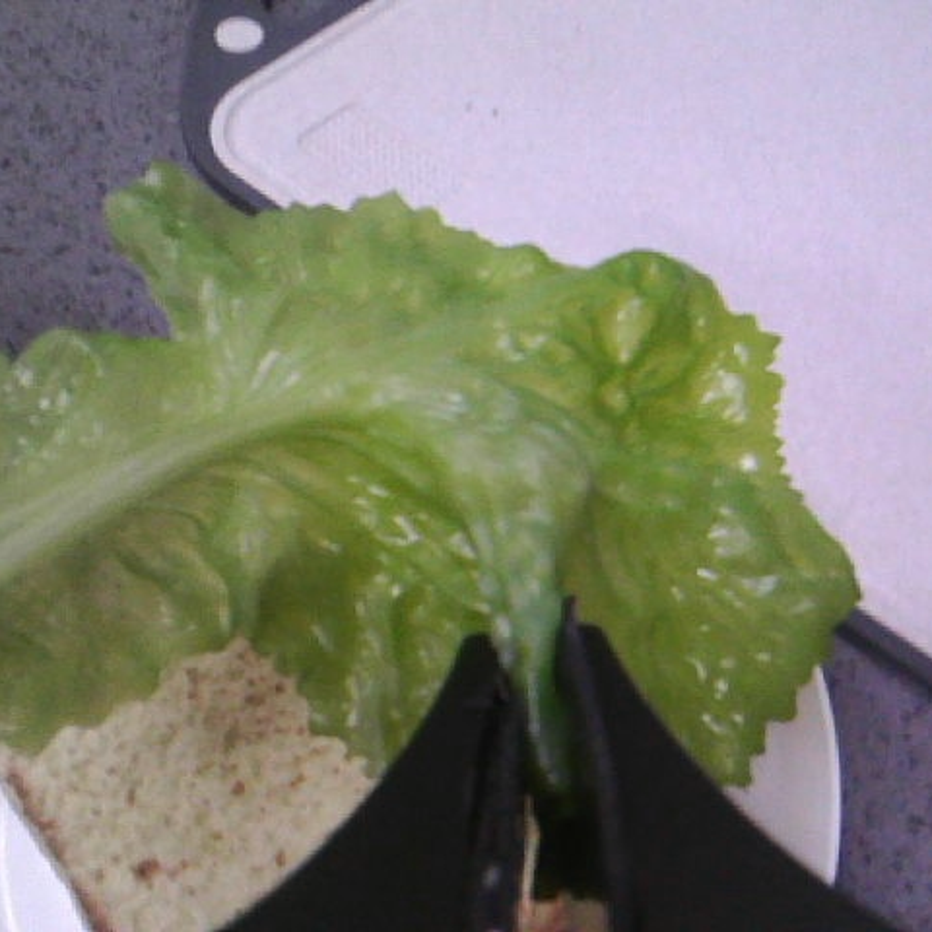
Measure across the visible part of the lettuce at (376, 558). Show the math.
Real span ≈ 8.3 cm
Edge pixels: (365, 756), (398, 200)
Span in the image = √((398 - 365)² + (756 - 200)²) = 557 px
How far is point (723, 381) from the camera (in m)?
0.148
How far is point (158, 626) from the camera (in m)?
0.128
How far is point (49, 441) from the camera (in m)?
0.126
